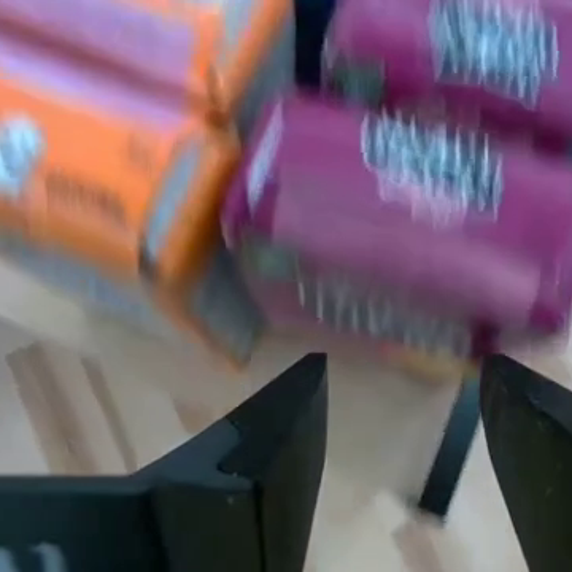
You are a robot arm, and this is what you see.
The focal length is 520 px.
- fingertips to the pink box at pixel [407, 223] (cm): 0 to the left / 3 up / 1 forward
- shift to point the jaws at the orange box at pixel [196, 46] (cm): 5 to the left / 7 up
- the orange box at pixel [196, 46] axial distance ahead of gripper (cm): 3
